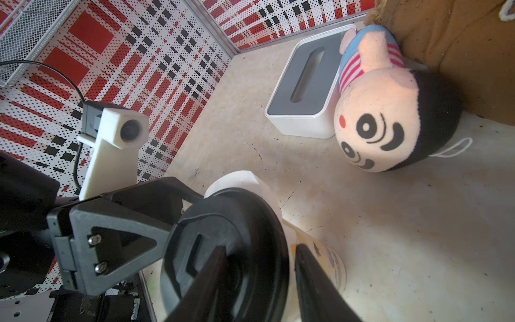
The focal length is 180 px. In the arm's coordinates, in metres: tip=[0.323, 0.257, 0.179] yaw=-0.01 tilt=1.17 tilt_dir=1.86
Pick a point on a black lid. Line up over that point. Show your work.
Black lid: at (233, 220)
Spot straight below the gripper: (260, 261)
Gap right in the image ≈ -0.010 m
Gap up in the image ≈ 0.019 m
Image right, in the arm's axes = (cos(yaw), sin(yaw)) = (cos(-0.01), sin(-0.01)) = (1.000, -0.010)
Image up, in the arm's axes = (-sin(yaw), cos(yaw)) = (0.010, 1.000)
Move = gap right · image right + gap up · image up = -0.010 · (1.000, -0.010) + 0.019 · (0.010, 1.000) = (-0.010, 0.019) m
Target = tip + move = (0.323, 0.257) + (-0.010, 0.019) = (0.313, 0.276) m
Length of the move = √((-0.010)² + 0.019²) = 0.021 m
Lined up to begin with (within 0.02 m)? 0.021 ≥ 0.02, so no
